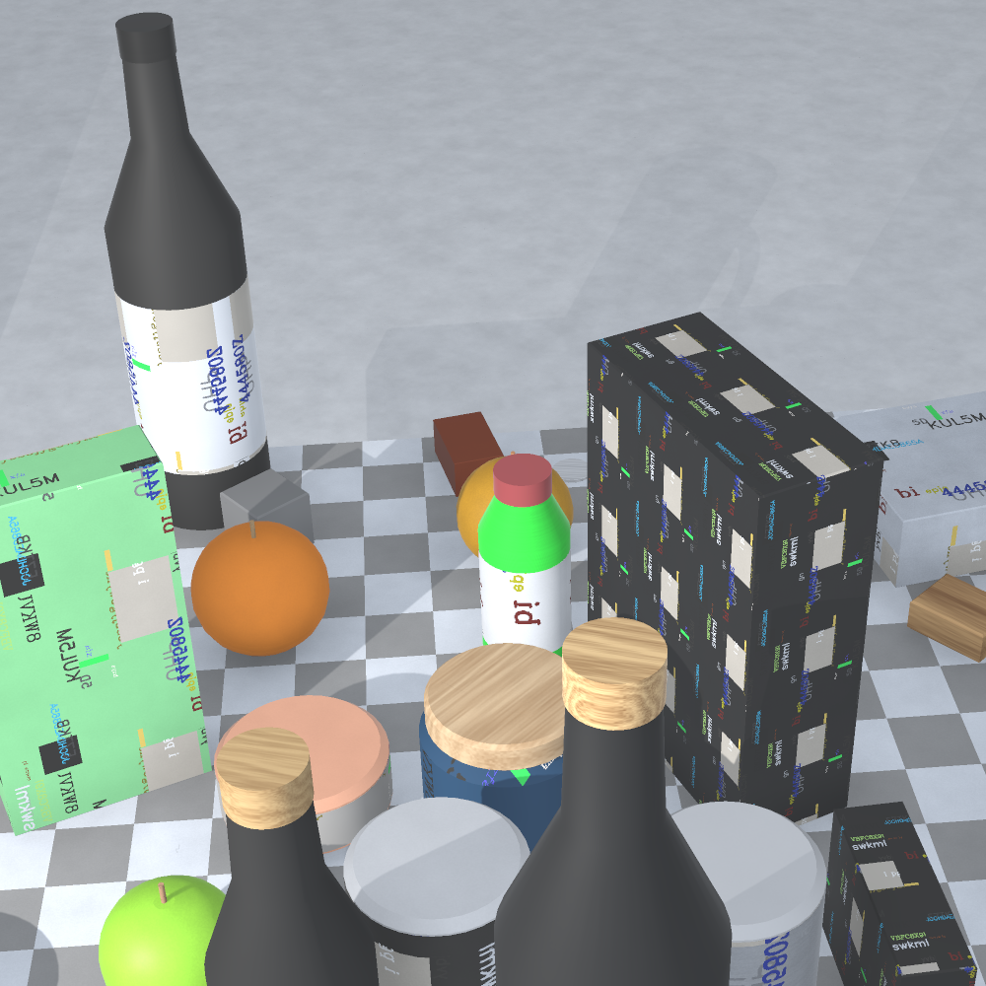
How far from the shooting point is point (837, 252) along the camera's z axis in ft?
9.51

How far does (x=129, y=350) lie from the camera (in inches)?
41.14

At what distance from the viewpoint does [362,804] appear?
2.836ft

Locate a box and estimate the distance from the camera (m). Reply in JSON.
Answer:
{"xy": [888, 905], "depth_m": 0.737}

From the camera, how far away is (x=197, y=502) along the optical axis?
108.6 cm

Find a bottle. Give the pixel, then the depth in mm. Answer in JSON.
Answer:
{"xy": [182, 290], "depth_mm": 1007}

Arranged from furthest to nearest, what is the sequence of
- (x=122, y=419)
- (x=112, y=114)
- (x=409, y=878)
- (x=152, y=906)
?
(x=112, y=114) > (x=122, y=419) > (x=152, y=906) > (x=409, y=878)

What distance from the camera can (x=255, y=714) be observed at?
90.4cm

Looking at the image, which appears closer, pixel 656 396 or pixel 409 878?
pixel 409 878

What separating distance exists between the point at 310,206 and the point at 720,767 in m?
2.37

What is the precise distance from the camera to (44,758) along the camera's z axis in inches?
34.32

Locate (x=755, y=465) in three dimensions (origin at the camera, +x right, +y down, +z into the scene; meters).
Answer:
(0.111, -0.011, 0.770)

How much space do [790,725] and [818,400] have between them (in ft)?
5.72

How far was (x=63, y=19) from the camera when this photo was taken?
12.828 feet

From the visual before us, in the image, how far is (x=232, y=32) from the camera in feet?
12.51

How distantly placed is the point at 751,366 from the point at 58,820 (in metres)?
0.40

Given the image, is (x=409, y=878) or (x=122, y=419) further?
(x=122, y=419)

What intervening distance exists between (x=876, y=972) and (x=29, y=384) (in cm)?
209.9

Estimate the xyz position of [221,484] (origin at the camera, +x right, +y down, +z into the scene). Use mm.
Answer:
(-161, -5, 1082)
